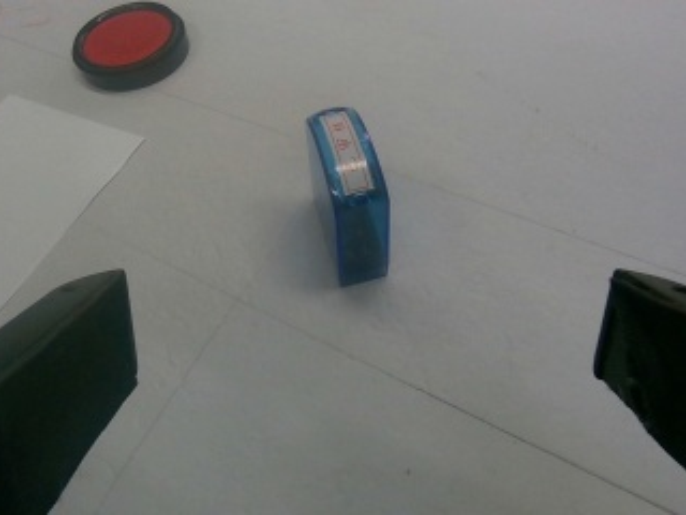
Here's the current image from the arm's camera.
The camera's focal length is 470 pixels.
Check which of the spot at <444, 37> and the spot at <491, 376> is farther from the camera.
A) the spot at <444, 37>
B) the spot at <491, 376>
A
From this vantage point, how far off is the spot at <434, 355>?
A) 9.1 centimetres
B) 36.6 centimetres
C) 18.3 centimetres
C
Is the distance from the camera to the spot at <657, 305> smaller than the distance from the camera to the spot at <198, 31>?
A) No
B) Yes
B
Estimate, in the real 3D scene, the distance from the spot at <438, 69> to the spot at <491, 376>.
A) 17.5 centimetres
B) 8.2 centimetres
A
